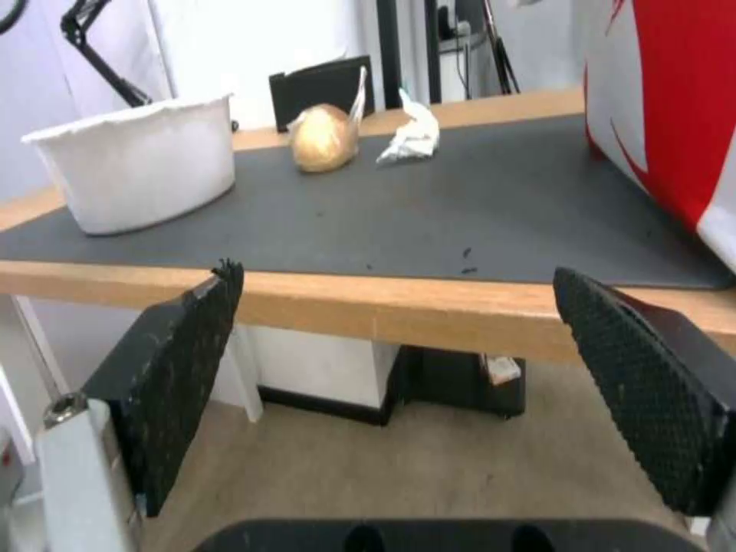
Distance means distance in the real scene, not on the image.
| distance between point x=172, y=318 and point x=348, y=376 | 121.9 cm |
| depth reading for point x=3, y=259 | 43.3 cm |
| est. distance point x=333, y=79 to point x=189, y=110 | 45.7 cm |
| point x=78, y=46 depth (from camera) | 90.4 cm |
